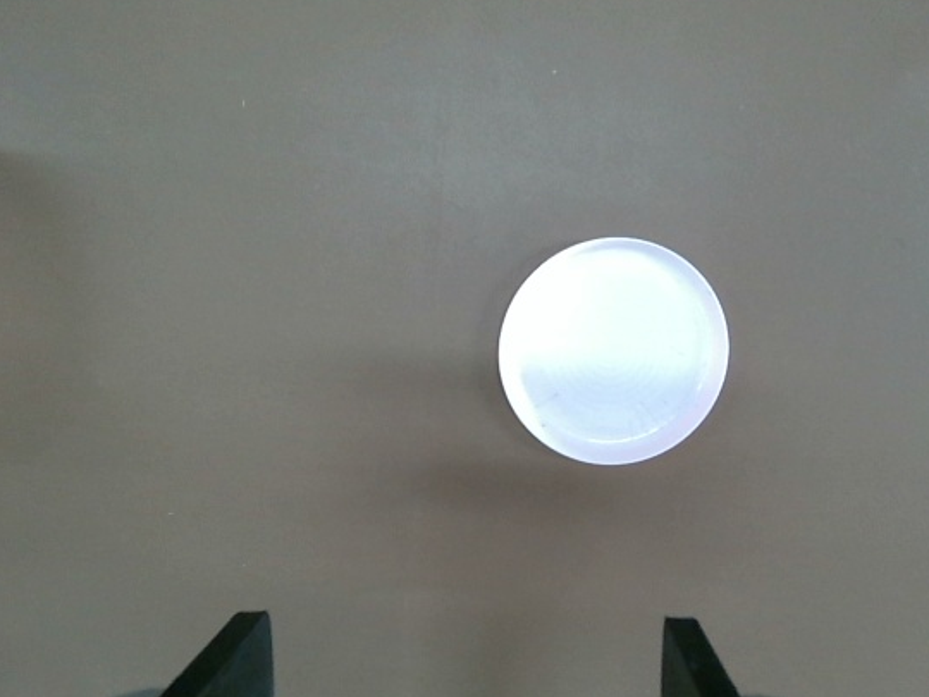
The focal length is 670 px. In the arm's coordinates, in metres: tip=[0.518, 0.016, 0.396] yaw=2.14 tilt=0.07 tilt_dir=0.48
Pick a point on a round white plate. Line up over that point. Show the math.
Round white plate: at (613, 345)
Going straight down, the gripper lands at: (502, 376)
Offset right in the picture ≈ 0.090 m
Offset up in the picture ≈ 0.024 m
Picture right, in the arm's axes = (cos(yaw), sin(yaw)) = (cos(2.14), sin(2.14)) = (-0.539, 0.842)
Picture up, in the arm's axes = (-sin(yaw), cos(yaw)) = (-0.842, -0.539)
Move = offset right × picture right + offset up × picture up = 0.090 × (-0.539, 0.842) + 0.024 × (-0.842, -0.539) = (-0.069, 0.063) m
Goal = tip + move = (0.518, 0.016) + (-0.069, 0.063) = (0.449, 0.079) m
Distance to move = √((-0.069)² + 0.063²) = 0.093 m
Lined up before the move (within 0.02 m)? 0.093 ≥ 0.02, so no
